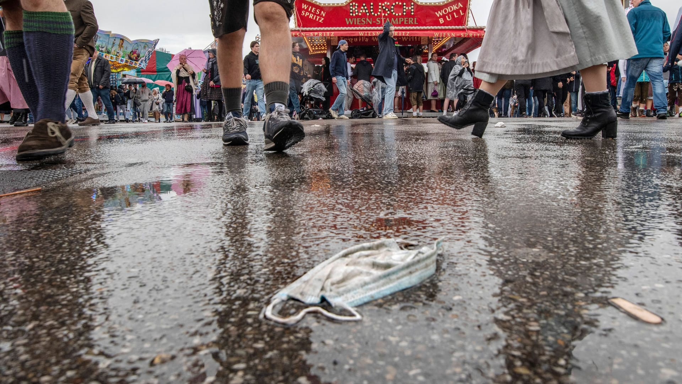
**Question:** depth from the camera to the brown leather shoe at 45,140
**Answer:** 108.6 inches

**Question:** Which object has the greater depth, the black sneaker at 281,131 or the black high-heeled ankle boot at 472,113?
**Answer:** The black high-heeled ankle boot

